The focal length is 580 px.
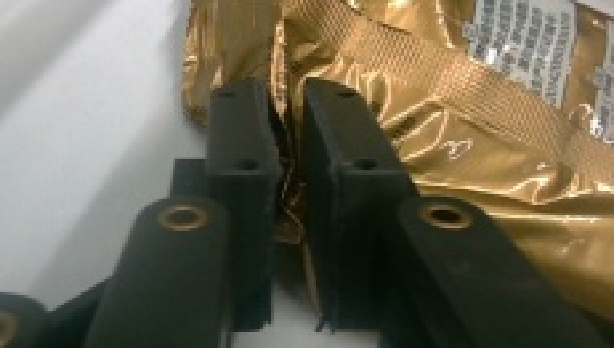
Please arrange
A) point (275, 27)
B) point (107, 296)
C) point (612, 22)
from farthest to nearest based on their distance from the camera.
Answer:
point (612, 22)
point (275, 27)
point (107, 296)

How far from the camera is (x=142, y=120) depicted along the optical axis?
0.383 ft

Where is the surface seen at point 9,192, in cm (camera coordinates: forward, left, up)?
(10.0, 5.4, -0.3)

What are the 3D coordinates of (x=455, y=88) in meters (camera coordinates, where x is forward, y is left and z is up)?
(0.104, -0.026, 0.015)

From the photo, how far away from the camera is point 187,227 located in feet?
0.237

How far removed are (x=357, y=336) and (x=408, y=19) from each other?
0.200ft

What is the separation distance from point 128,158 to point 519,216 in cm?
7.2

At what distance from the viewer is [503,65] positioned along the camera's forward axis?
108 mm

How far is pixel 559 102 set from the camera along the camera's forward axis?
0.356 ft

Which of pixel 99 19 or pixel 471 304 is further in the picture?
pixel 99 19

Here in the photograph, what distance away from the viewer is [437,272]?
0.066 metres

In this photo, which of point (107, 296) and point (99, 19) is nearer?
point (107, 296)

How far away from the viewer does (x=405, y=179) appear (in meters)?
0.080

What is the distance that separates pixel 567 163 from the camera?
104 millimetres

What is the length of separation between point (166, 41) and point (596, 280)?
96 millimetres

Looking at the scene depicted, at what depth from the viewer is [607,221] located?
10.3 centimetres

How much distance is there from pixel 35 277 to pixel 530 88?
0.307 feet

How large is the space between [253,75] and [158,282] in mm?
50

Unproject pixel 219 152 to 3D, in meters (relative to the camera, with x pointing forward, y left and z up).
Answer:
(0.082, 0.013, 0.003)

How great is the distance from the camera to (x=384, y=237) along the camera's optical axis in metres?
0.079

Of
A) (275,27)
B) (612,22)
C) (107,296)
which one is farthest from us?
(612,22)
